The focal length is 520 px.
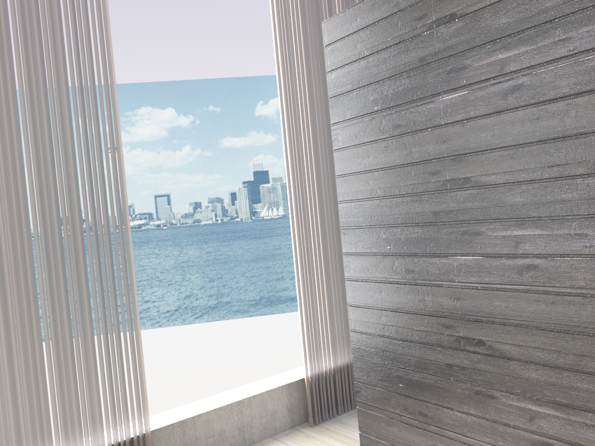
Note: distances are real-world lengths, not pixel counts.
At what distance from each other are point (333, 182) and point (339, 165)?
63 centimetres

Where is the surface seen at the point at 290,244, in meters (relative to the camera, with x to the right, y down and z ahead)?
(-0.41, 1.31, 31.92)

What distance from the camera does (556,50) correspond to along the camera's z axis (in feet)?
5.40

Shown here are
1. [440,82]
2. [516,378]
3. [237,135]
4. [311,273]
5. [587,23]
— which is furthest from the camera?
[237,135]

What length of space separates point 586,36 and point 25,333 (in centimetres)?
231

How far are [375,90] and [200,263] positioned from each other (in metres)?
29.7

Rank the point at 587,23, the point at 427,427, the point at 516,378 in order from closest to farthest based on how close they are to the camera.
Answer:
the point at 587,23 → the point at 516,378 → the point at 427,427

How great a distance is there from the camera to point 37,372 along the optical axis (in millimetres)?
2098

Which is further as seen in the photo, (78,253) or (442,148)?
(78,253)

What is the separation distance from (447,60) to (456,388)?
1.29 m

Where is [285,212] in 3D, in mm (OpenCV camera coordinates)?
(-772, -665, 31859)

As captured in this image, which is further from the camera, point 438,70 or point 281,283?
point 281,283

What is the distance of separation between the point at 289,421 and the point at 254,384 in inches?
11.4

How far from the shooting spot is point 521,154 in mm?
1767

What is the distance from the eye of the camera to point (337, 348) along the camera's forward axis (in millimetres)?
3133

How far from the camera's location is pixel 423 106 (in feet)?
6.80

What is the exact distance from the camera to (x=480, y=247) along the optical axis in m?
1.92

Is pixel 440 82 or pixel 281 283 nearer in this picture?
pixel 440 82

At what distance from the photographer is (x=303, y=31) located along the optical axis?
304cm

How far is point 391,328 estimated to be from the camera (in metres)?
2.31

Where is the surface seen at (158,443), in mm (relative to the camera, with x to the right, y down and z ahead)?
(-668, 1058, 2472)

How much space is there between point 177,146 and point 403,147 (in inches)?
1185

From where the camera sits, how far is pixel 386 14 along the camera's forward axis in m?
2.18
